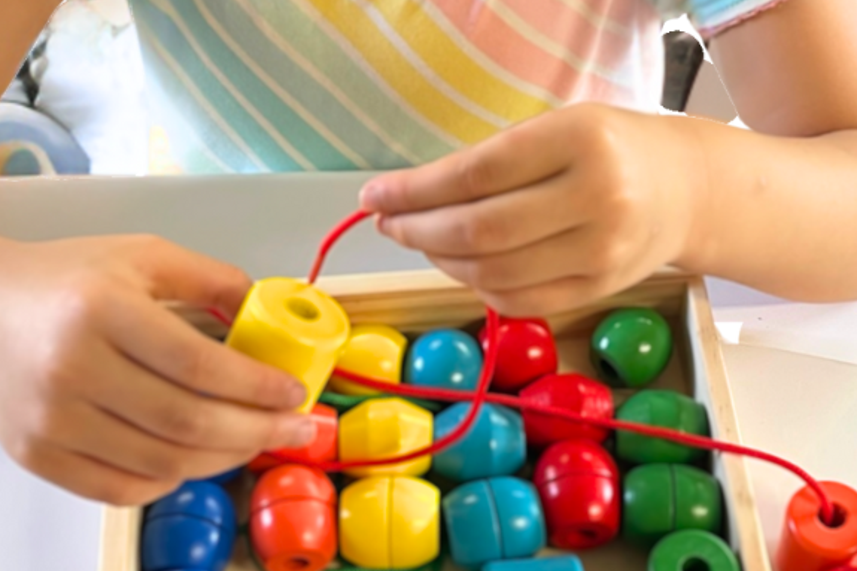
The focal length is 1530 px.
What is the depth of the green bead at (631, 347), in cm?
63.2
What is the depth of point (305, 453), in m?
0.579
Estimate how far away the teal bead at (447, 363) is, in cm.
60.9
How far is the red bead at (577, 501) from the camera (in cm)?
56.7
